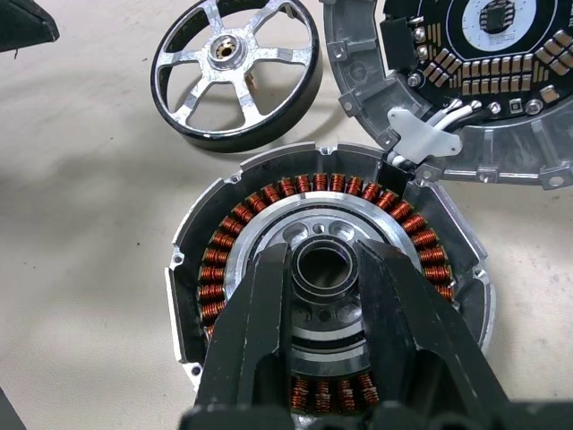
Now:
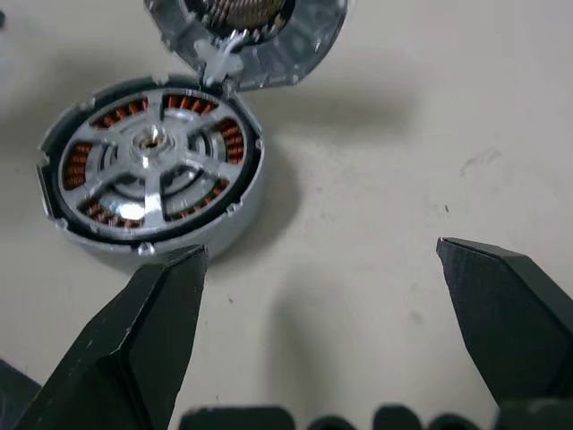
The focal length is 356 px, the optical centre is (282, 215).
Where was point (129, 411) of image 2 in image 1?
on the gripper
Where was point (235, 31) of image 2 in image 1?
[457, 101]
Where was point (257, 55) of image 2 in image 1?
[492, 139]
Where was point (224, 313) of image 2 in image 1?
out of view
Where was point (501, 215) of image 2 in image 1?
out of view
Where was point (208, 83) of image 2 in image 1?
[394, 162]
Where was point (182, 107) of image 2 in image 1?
[352, 192]
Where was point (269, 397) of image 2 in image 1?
out of view
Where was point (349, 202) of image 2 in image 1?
out of view
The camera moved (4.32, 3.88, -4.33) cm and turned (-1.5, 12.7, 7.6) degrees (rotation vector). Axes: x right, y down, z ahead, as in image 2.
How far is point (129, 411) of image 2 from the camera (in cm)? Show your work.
In image 1: it moves with the camera, so can't triangulate
Depth ≈ 6.1 cm
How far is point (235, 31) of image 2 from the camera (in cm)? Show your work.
In image 1: (457, 101)
Lens distortion: small
Corrected for the turn = (457, 101) rotated by (1.5, -12.7, -7.6) degrees = (353, 84)
Shift in x = 353 − 235 = 118 px
Pixels from centre = 353 − 282 = 71 px
Depth = (focal length × move right − pixels from centre × move ahead) ÷ shift = (356 × 4.32 − 71 × (-4.33)) ÷ 118 = (1537.92 − (-307.43)) ÷ 118 = 1845.35 ÷ 118 = 15.6 cm
